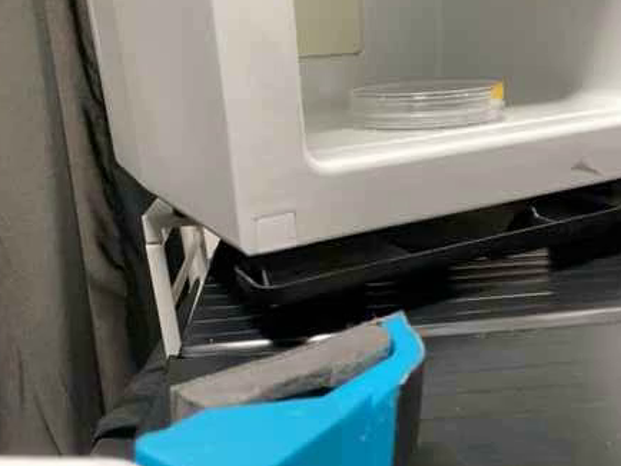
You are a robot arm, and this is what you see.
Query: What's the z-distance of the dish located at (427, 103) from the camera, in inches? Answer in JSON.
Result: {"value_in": 13.9}
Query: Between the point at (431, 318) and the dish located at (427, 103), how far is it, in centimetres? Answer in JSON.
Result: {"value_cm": 12.5}
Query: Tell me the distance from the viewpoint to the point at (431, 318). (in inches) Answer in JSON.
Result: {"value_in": 11.5}
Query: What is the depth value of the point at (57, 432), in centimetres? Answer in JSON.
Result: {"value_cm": 69.7}
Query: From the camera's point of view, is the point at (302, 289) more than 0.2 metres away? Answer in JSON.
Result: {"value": true}
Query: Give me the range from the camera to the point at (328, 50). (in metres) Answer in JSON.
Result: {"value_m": 0.550}
